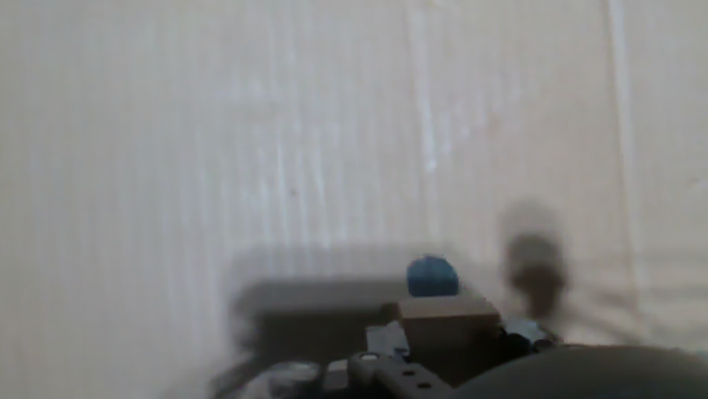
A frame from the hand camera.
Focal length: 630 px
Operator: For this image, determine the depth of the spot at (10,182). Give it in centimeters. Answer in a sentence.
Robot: Judging by eye, the spot at (10,182) is 23.8 cm from the camera.
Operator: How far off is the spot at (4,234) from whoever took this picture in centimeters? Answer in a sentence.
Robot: The photo places the spot at (4,234) at a depth of 23.7 cm.
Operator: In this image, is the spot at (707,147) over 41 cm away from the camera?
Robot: No.
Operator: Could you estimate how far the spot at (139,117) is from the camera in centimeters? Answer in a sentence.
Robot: The camera is separated from the spot at (139,117) by 24.5 cm.
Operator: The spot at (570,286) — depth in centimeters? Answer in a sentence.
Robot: The z-distance from the camera to the spot at (570,286) is 26.8 cm.
